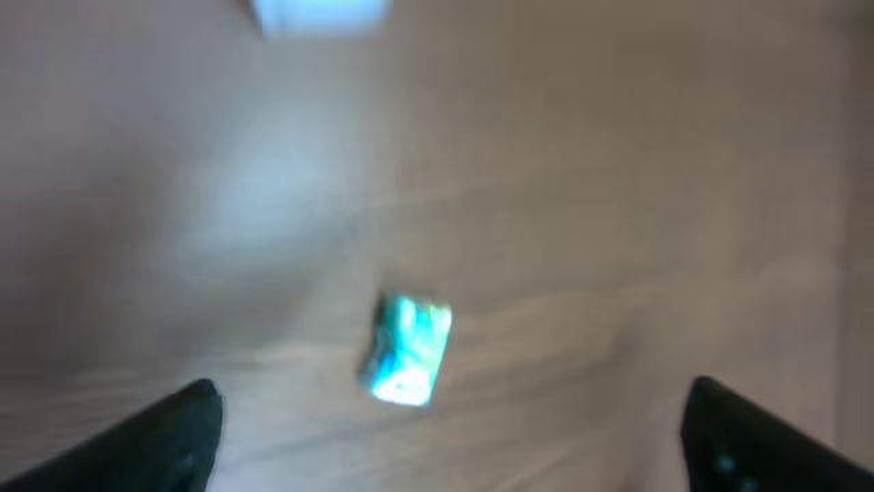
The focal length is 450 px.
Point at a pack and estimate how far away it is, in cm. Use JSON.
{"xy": [407, 350], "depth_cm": 31.8}
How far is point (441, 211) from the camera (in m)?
0.361
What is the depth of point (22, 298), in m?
0.240
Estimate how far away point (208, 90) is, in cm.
27.6
